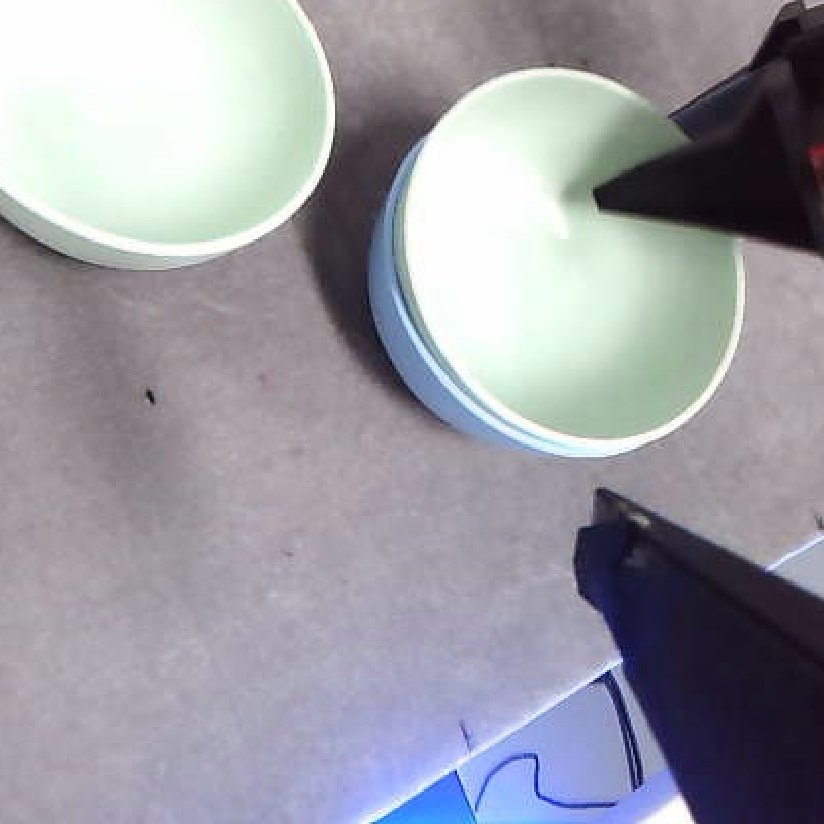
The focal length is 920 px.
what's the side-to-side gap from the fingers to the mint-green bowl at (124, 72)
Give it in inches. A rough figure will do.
Left 2 inches.

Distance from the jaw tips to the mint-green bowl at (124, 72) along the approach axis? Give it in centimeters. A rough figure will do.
26 centimeters.

